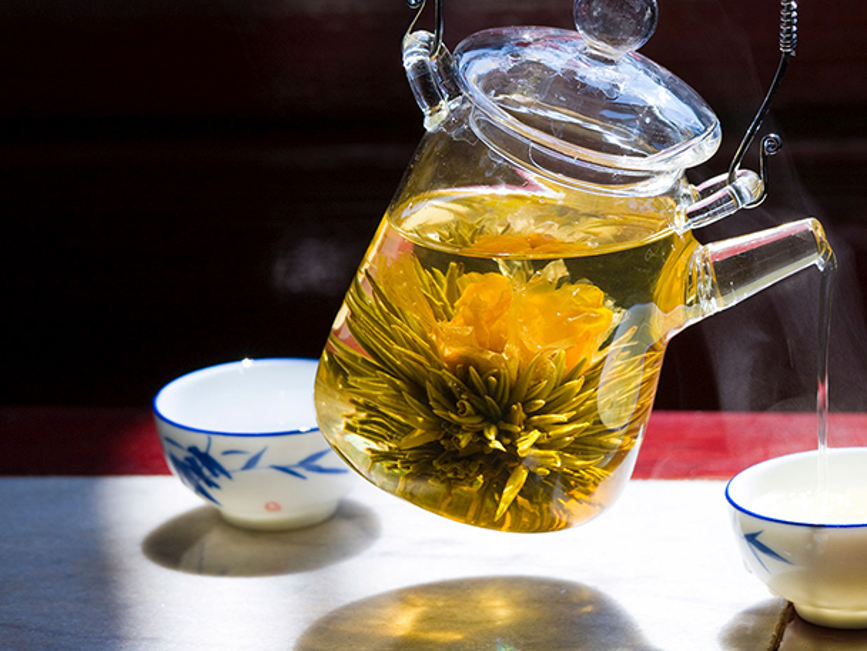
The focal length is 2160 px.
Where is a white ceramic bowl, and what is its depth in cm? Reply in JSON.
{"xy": [853, 530], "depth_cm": 53.4}
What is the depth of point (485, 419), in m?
0.539
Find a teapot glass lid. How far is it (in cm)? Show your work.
Pixel: (588, 92)
Edges: (454, 54), (719, 129)
Span in the image = √((719 − 454)² + (129 − 54)²) = 275 px
True span ≈ 7.1 cm
Depth = focal length × true span / span in the image = 2160 × 7.1 / 275 = 55.8 cm
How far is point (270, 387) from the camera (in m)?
0.670
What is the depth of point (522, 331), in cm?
53.8
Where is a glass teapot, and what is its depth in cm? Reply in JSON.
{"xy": [538, 270], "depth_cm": 54.5}
